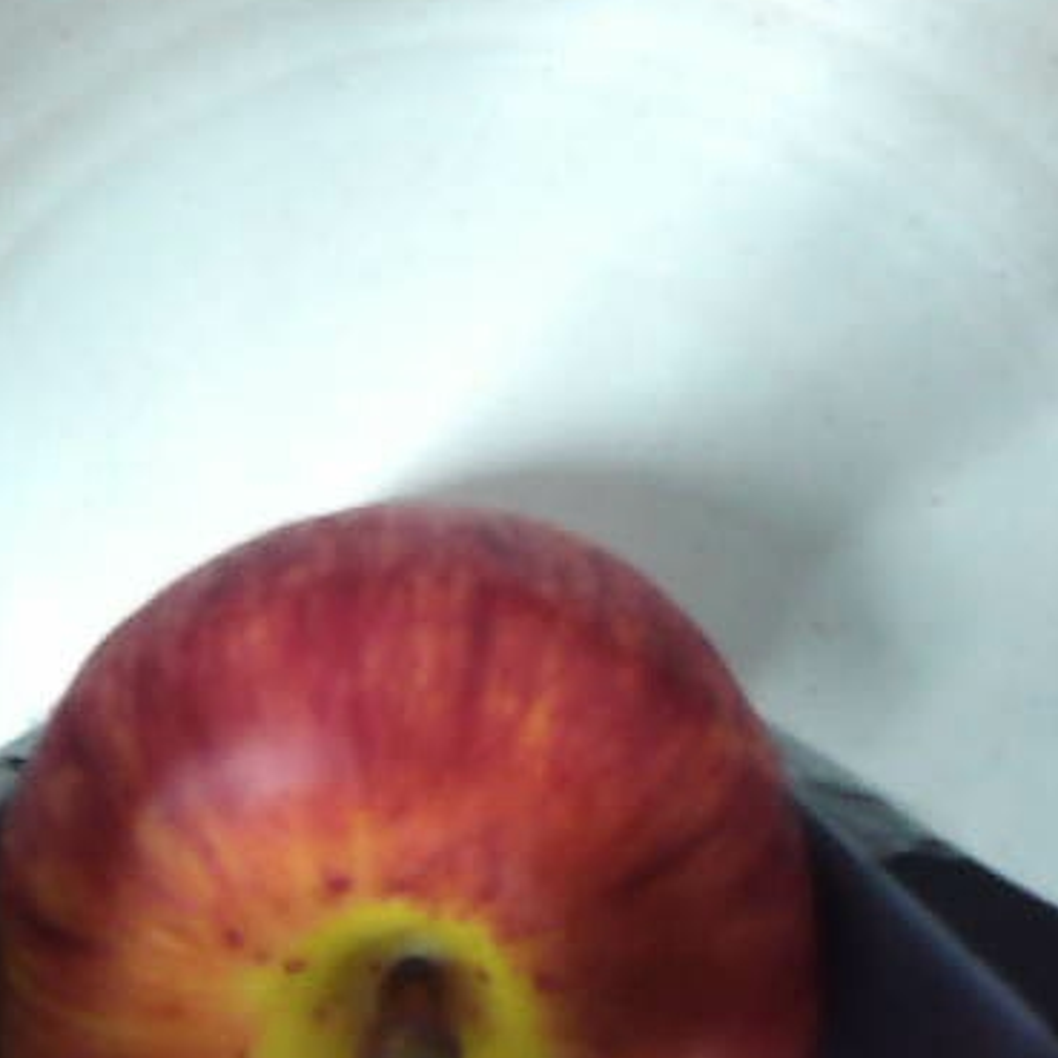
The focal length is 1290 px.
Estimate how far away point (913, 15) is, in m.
0.125
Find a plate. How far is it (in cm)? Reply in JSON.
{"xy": [735, 199], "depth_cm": 14.0}
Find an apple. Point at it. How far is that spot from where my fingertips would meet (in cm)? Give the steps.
Where the fingertips would meet: pixel (402, 753), depth: about 13.4 cm
Apple: pixel (411, 801), depth: about 8.3 cm
Forward = object depth - fingertip depth = 8.3 - 13.4 = -5.1 cm
Right of the fingertips: about 0.1 cm
Down from the fingertips: about -0.7 cm
Straight-line distance = sqrt(forward^2 + right^2 + down^2) = sqrt((-5.1)^2 + 0.1^2 + (-0.7)^2) = 5.1 cm
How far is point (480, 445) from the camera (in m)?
0.147
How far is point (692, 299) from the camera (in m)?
0.143
